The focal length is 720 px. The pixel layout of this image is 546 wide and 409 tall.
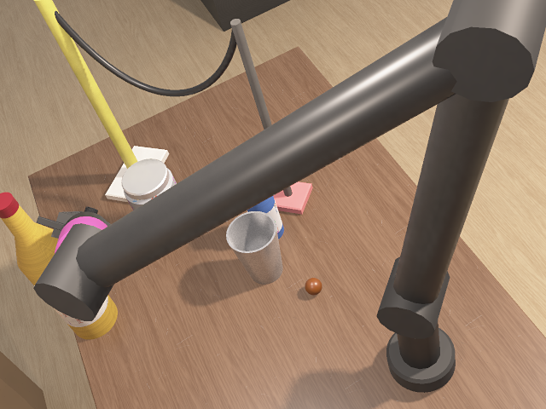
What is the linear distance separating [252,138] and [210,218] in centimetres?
7.9

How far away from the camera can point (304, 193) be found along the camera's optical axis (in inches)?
46.55

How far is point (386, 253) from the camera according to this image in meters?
1.095

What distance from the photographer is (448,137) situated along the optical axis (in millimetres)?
578

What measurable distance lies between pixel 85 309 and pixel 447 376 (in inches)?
19.20

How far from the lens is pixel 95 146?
1388 mm

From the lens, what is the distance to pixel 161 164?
3.663 feet

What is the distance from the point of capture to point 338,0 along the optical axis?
2.636m

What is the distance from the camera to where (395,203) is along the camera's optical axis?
45.28 inches

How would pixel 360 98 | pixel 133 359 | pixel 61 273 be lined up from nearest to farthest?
pixel 360 98 → pixel 61 273 → pixel 133 359

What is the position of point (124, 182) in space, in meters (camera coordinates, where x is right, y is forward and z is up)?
(-0.230, 1.109, 0.034)

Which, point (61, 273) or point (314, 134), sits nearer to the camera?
point (314, 134)

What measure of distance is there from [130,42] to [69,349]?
131.3 centimetres

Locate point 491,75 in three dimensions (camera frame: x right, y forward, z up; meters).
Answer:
(0.149, 0.497, 0.088)

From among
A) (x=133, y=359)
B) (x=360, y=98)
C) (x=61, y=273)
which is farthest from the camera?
(x=133, y=359)

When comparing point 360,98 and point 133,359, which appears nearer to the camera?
point 360,98

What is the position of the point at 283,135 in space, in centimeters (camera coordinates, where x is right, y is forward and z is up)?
(0.8, 56.9, 5.5)

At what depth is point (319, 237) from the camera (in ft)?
3.740

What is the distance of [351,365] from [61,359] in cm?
116.3

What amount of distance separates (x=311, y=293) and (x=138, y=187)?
309 millimetres

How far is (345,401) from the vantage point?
96.3cm

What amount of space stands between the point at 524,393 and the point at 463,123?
50.1 centimetres
